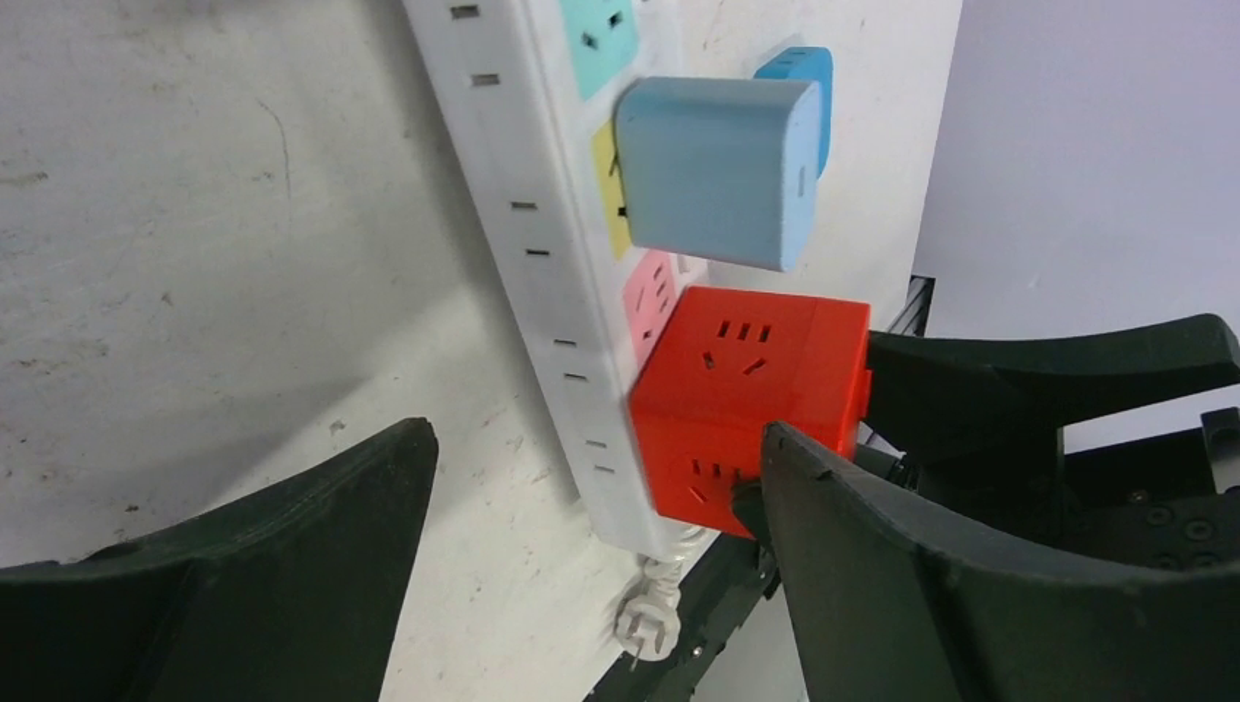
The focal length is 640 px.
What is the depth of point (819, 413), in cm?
16.6
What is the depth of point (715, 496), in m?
0.196
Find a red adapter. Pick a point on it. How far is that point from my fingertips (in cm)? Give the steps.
Where the fingertips would meet: at (594, 431), depth: about 14.9 cm
Red adapter: at (755, 364), depth: about 18.2 cm
Ahead = object depth - fingertip depth = 18.2 - 14.9 = 3.3 cm
Right of the fingertips: about 4.5 cm
Down from the fingertips: about -1.5 cm
Total distance = sqrt(ahead^2 + right^2 + down^2) = sqrt(3.3^2 + 4.5^2 + (-1.5)^2) = 5.8 cm
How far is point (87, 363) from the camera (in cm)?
11.7
